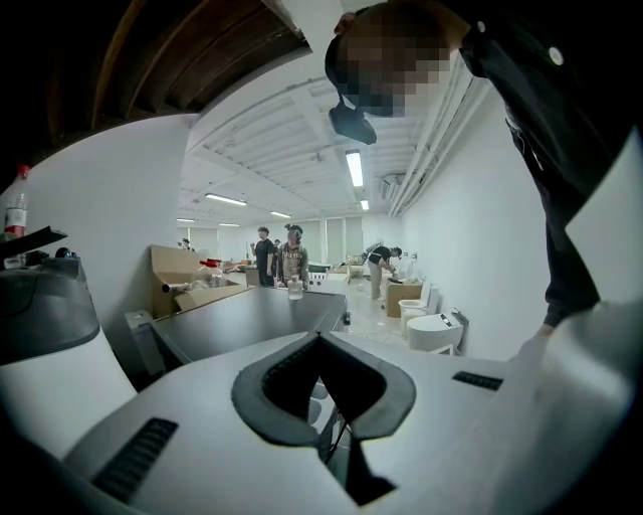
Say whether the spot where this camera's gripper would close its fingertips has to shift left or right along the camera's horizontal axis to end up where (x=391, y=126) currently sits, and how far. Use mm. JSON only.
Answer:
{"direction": "right", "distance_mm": 925}

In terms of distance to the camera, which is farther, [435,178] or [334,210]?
[334,210]

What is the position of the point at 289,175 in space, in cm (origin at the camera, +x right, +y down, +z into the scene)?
(-61.0, -179.9, 302.3)

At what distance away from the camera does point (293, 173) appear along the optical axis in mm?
2928

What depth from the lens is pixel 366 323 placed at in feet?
8.588

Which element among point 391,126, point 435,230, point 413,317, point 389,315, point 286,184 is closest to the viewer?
point 391,126

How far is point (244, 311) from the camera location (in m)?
0.516

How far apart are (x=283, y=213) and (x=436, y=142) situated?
4275 mm

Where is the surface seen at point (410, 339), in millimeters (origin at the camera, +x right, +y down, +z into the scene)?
(1123, 995, 1518)

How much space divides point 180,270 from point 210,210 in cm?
409.0

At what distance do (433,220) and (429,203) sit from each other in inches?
15.96

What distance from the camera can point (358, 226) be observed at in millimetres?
4577

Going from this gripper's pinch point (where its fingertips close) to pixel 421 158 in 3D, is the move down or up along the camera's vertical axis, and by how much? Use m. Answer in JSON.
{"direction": "up", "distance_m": 1.499}

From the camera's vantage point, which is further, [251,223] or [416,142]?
[251,223]

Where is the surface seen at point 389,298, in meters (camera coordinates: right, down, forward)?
(1.384, 0.789, 2.689)

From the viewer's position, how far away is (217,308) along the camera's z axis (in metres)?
0.526

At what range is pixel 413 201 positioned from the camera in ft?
10.996

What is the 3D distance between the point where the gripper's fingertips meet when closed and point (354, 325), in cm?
284.1

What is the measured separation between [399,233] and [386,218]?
2.026 feet

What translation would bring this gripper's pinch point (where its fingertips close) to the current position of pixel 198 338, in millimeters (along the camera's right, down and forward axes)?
(-328, 164, 201)

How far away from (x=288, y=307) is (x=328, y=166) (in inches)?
113.67

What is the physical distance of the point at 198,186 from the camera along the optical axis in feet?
9.279

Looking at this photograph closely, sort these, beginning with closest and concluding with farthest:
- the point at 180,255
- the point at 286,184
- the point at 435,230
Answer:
the point at 180,255 → the point at 435,230 → the point at 286,184

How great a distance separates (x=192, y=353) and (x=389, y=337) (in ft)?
8.412

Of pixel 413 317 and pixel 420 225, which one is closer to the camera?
pixel 413 317

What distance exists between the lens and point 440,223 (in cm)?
202.8

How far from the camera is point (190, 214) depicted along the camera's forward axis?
3899 mm
